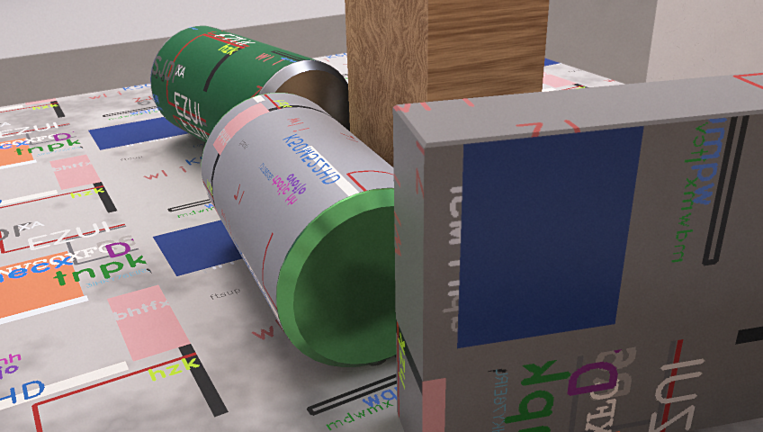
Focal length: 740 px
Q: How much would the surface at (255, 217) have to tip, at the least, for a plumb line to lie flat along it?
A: 27 degrees.
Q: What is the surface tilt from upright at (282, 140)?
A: 72 degrees.
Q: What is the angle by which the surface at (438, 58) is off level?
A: 90 degrees.
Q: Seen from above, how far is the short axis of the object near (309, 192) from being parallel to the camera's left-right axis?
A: 23 degrees.
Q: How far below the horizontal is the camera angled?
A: 27 degrees.
